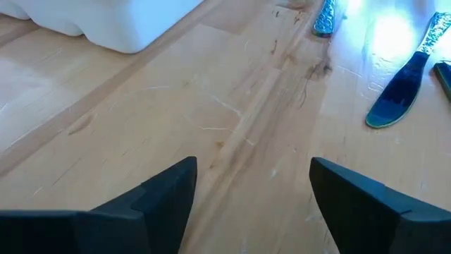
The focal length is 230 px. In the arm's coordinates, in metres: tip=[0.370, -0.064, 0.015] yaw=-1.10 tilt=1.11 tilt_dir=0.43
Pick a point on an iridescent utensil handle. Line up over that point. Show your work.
Iridescent utensil handle: pixel (428, 45)
Where the gripper would land: (244, 182)
Error right in the image ≈ 0.179 m
Error up in the image ≈ 0.144 m
Image right, in the arm's axes = (cos(yaw), sin(yaw)) = (cos(-1.10), sin(-1.10)) = (0.454, -0.891)
Image up, in the arm's axes = (-sin(yaw), cos(yaw)) = (0.891, 0.454)
Move = error right · image right + error up · image up = 0.179 · (0.454, -0.891) + 0.144 · (0.891, 0.454) = (0.210, -0.094) m
Goal = tip + move = (0.370, -0.064) + (0.210, -0.094) = (0.580, -0.158) m
Distance to move = √(0.210² + (-0.094)²) = 0.230 m
Lined up to begin with (within 0.02 m)? 0.230 ≥ 0.02, so no
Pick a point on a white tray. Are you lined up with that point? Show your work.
White tray: pixel (121, 24)
Where the gripper would land: (244, 182)
Error right in the image ≈ -0.088 m
Error up in the image ≈ 0.101 m
Image right, in the arm's axes = (cos(yaw), sin(yaw)) = (cos(-1.10), sin(-1.10)) = (0.454, -0.891)
Image up, in the arm's axes = (-sin(yaw), cos(yaw)) = (0.891, 0.454)
Move = error right · image right + error up · image up = -0.088 · (0.454, -0.891) + 0.101 · (0.891, 0.454) = (0.050, 0.124) m
Goal = tip + move = (0.370, -0.064) + (0.050, 0.124) = (0.420, 0.060) m
Distance to move = √(0.050² + 0.124²) = 0.134 m
Lined up (within 0.02 m)? 0.134 ≥ 0.02, so no
